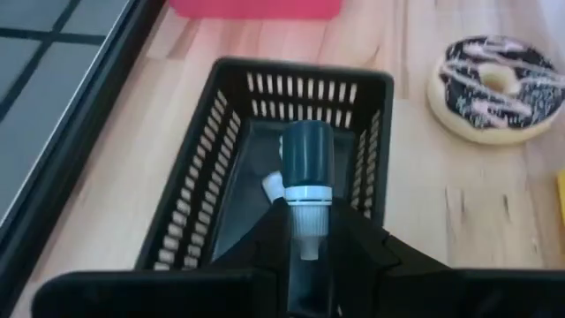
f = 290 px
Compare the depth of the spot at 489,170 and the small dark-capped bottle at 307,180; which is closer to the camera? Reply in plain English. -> Of the spot at 489,170 and the small dark-capped bottle at 307,180, the shallower in depth is the small dark-capped bottle at 307,180.
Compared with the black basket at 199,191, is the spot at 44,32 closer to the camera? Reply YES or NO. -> NO
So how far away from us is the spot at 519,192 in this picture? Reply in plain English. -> The z-distance from the camera to the spot at 519,192 is 187 millimeters.
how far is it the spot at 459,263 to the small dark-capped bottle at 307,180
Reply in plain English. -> The distance of the spot at 459,263 from the small dark-capped bottle at 307,180 is about 136 millimeters.
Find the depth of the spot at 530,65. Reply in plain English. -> The range from the camera to the spot at 530,65 is 193 millimeters.
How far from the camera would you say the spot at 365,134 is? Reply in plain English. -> The camera is separated from the spot at 365,134 by 190 millimeters.
